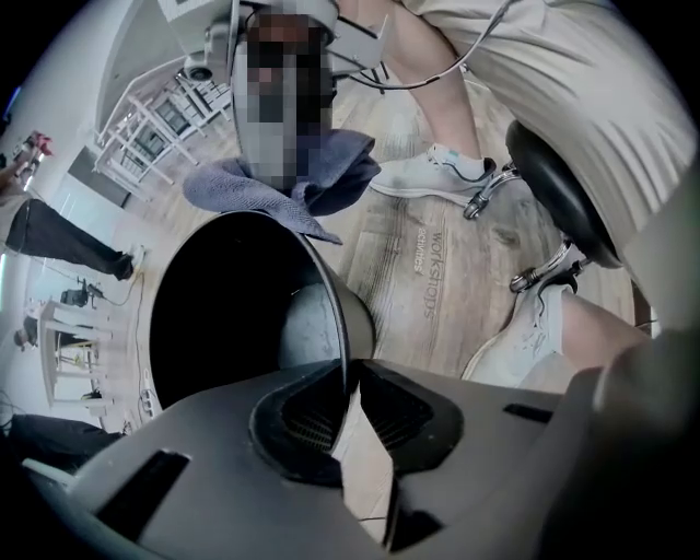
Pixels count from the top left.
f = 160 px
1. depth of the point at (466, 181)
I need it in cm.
28.3
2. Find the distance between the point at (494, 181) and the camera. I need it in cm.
25.4
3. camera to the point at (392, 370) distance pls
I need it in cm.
8.6
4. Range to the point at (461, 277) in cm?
30.8
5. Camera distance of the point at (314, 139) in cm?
10.8
